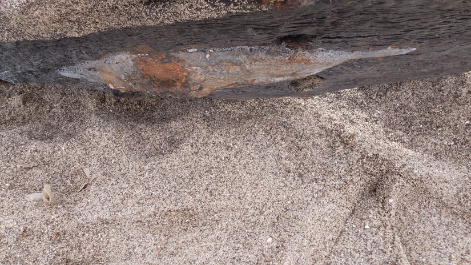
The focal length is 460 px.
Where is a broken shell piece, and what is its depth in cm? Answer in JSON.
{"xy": [44, 196], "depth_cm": 59.2}
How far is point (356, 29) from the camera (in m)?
0.50
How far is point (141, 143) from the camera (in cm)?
64.7
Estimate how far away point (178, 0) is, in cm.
47.8
